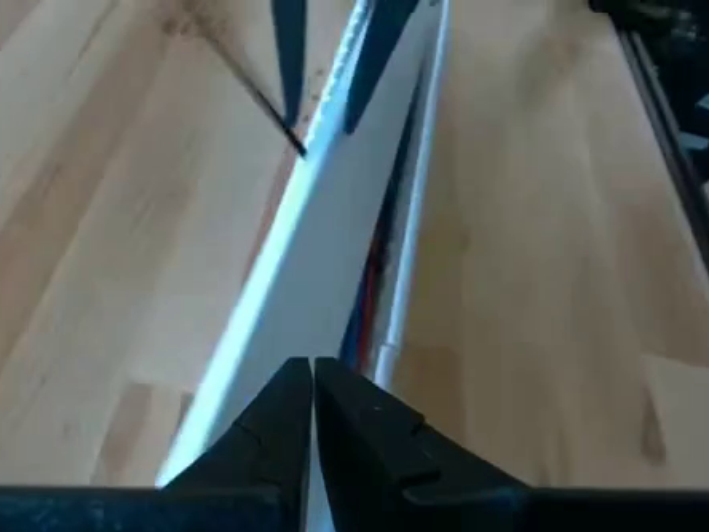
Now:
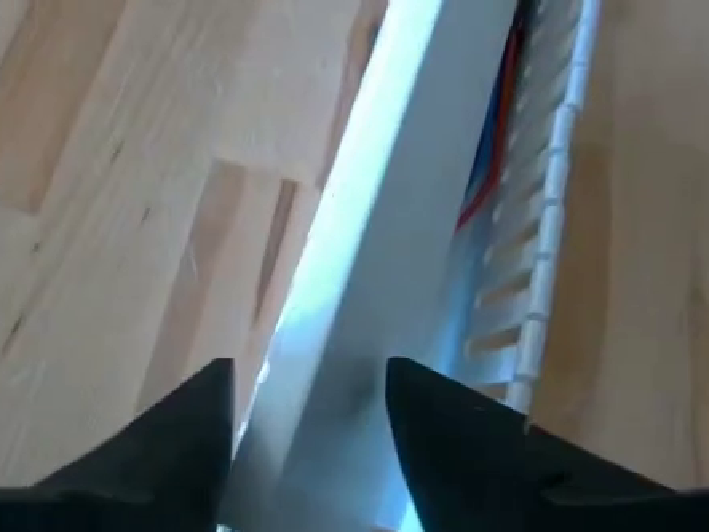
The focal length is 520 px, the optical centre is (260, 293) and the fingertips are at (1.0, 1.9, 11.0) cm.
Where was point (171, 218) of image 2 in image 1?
[85, 435]
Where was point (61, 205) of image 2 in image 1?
out of view
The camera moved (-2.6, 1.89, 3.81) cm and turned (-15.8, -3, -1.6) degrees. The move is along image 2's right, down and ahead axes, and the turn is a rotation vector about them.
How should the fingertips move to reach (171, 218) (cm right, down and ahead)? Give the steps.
Same point in image 1: (85, 435)
Lens distortion: small
Corrected for the turn = (85, 435) rotated by (15.8, 3, 1.6) degrees = (119, 283)
Disparity in y = 283 - 218 = 65 px
Pixels from centre = 283 - 293 = -10 px
Depth = (focal length * move down - pixels from centre * move ahead) / disparity = (520 * 1.89 - (-10) * 3.81) / 65 = (982.8 - (-38.1)) / 65 = 1020.9 / 65 = 15.7 cm
Right of the camera = (x - centre x) * depth / focal length = (171 - 260) * 15.7 / 520 = -2.7 cm
Down from the camera = (y - centre y) * depth / focal length = (218 - 293) * 15.7 / 520 = -2.3 cm
Offset = (right, down, depth) - fingertips = (-2.7, -2.3, 15.7) - (1.0, 1.9, 11.0) = (-3.7, -4.2, 4.7) cm
Between the fingers? no
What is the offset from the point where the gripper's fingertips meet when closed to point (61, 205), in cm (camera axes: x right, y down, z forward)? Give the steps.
Same point in image 1: out of view, so can't triangulate
Depth by eye: about 15.2 cm
Right of the camera = (x - centre x) * depth / focal length = (61 - 260) * 15.2 / 520 = -5.8 cm
Down from the camera = (y - centre y) * depth / focal length = (205 - 293) * 15.2 / 520 = -2.6 cm
Offset = (right, down, depth) - fingertips = (-5.8, -2.6, 15.2) - (1.0, 1.9, 11.0) = (-6.8, -4.5, 4.2) cm
Between the fingers? no
